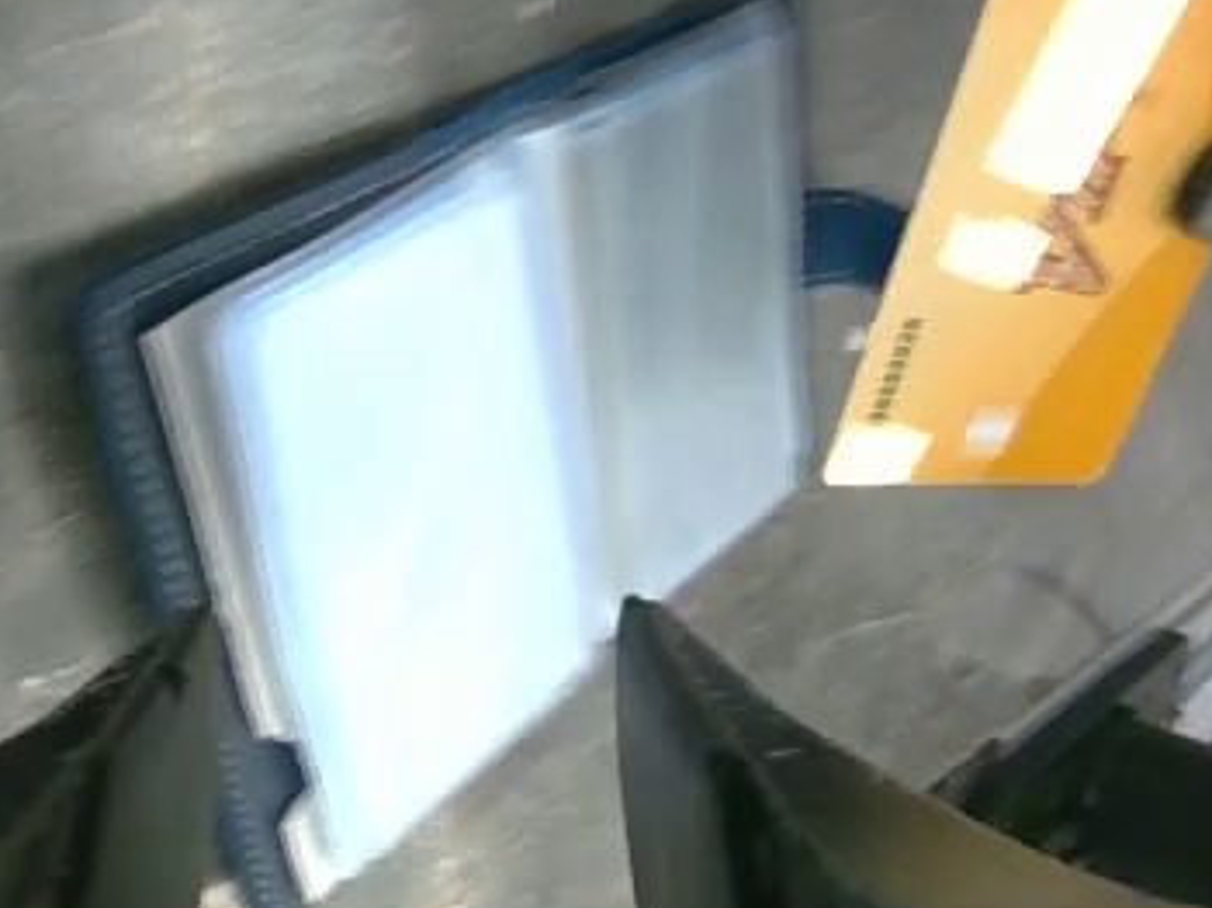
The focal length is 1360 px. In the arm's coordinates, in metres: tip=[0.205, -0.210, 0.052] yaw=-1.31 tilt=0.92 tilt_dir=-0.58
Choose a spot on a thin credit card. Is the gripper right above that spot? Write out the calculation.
Thin credit card: at (1130, 46)
Going straight down, the gripper lands at: (202, 552)
Gap right in the image ~ 0.106 m
Gap up in the image ~ 0.062 m
Image right, in the arm's axes = (cos(yaw), sin(yaw)) = (cos(-1.31), sin(-1.31)) = (0.258, -0.966)
Image up, in the arm's axes = (-sin(yaw), cos(yaw)) = (0.966, 0.258)
Move = gap right * image right + gap up * image up = 0.106 * (0.258, -0.966) + 0.062 * (0.966, 0.258) = (0.087, -0.086) m
Target = tip + move = (0.205, -0.210) + (0.087, -0.086) = (0.292, -0.296) m
Length of the move = sqrt(0.087**2 + (-0.086)**2) = 0.122 m
Lined up (within 0.02 m)? 0.122 >= 0.02, so no
